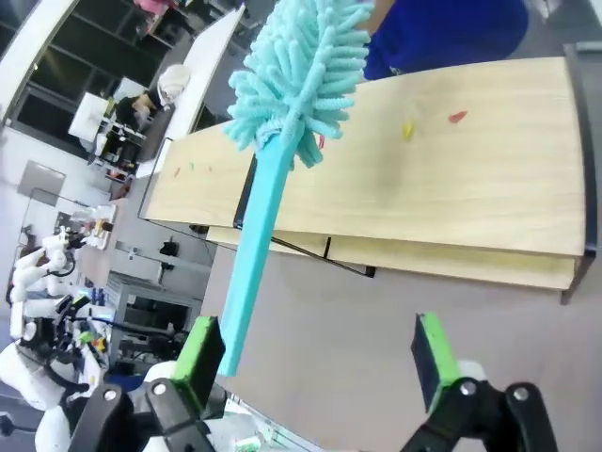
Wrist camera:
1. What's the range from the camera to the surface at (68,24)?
4.00 metres
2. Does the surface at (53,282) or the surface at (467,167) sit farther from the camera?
the surface at (53,282)
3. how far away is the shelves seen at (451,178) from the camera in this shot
0.29 metres
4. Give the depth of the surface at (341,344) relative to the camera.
0.70 metres
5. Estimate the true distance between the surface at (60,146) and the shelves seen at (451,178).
6.21 metres
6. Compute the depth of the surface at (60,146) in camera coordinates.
4.63 metres
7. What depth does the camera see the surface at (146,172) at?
1.82 metres
